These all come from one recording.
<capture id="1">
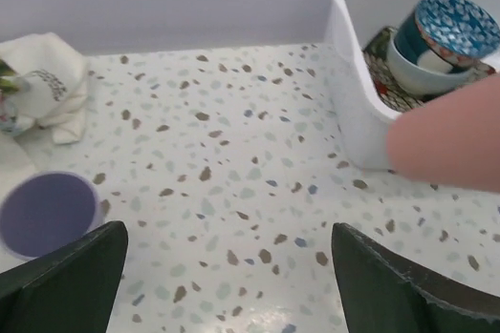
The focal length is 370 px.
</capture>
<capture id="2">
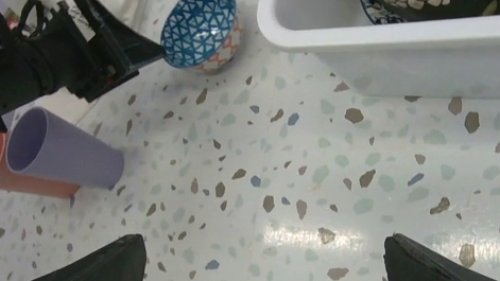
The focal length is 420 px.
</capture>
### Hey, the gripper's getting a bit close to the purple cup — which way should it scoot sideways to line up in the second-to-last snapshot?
left

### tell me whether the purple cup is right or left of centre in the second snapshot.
left

